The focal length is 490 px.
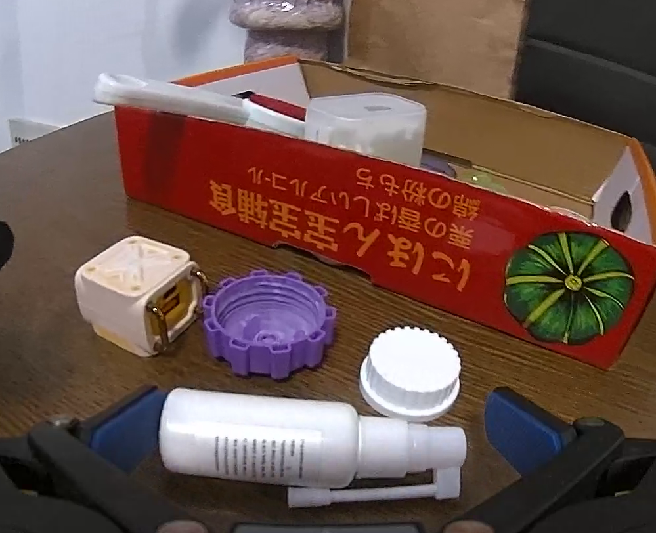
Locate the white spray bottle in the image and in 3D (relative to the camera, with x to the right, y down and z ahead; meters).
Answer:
(261, 444), at (-0.017, 0.044, 0.115)

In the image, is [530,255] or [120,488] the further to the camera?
[530,255]

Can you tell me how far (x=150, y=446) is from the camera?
0.112m

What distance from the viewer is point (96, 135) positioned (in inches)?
17.50

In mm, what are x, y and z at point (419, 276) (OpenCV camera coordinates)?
(45, 5, 236)

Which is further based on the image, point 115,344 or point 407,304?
point 407,304

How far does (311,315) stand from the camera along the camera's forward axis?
0.200m

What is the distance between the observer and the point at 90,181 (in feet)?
1.138

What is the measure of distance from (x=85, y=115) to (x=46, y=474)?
3.310ft

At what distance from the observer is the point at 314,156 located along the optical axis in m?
0.230

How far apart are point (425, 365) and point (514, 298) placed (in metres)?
0.062

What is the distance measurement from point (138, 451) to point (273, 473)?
0.113 feet

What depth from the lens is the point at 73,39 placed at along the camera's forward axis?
32.19 inches

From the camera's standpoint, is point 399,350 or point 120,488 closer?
point 120,488

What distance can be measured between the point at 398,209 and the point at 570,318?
9.5cm

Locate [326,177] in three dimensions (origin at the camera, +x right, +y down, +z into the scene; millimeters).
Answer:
(-1, -43, 233)

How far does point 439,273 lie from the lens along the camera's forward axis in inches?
9.02

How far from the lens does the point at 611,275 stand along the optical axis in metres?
0.184
